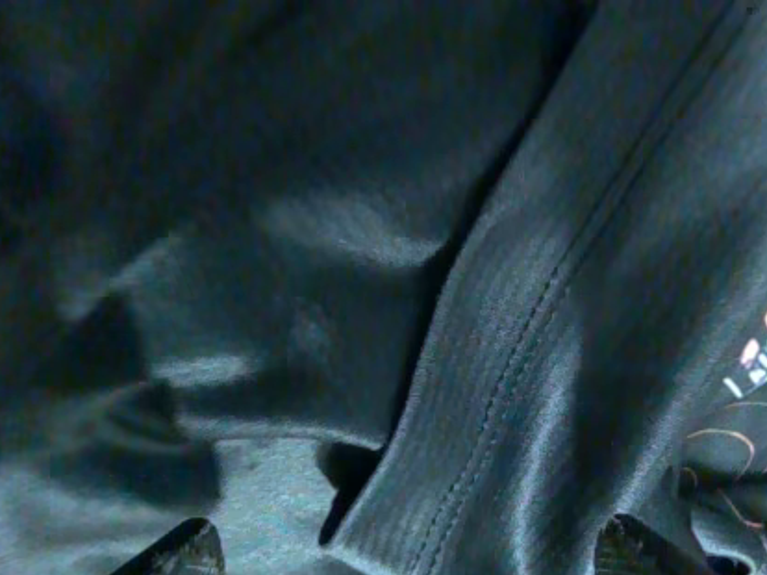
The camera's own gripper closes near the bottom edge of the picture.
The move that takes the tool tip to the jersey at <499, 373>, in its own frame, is 1.5 cm to the right, 2.3 cm up and 1.5 cm forward.
